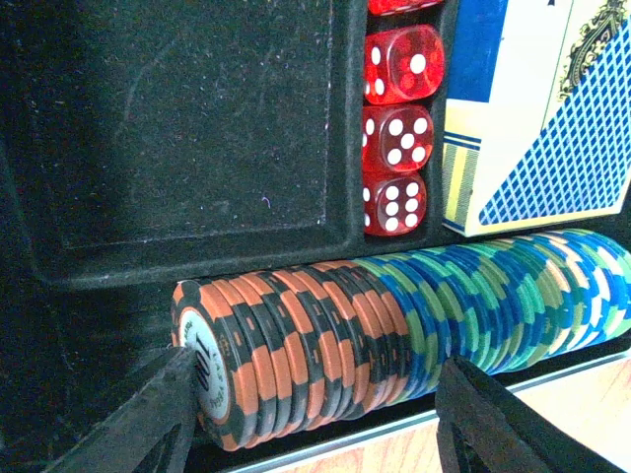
The red die at (x=404, y=59) — how wide is it in reality? Answer: About 2.0 centimetres across.
What's the z-distance of the red die at (x=404, y=59) from the camera? Answer: It's 9.3 centimetres away.
